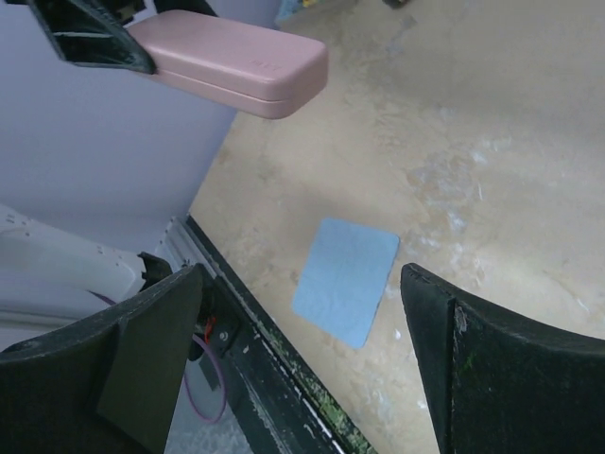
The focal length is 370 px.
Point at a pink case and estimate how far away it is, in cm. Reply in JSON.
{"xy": [261, 71], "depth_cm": 23.5}
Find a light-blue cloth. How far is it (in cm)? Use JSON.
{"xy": [352, 255], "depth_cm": 46.5}
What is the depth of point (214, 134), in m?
0.807
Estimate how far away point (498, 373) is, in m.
0.077
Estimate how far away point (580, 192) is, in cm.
30.8
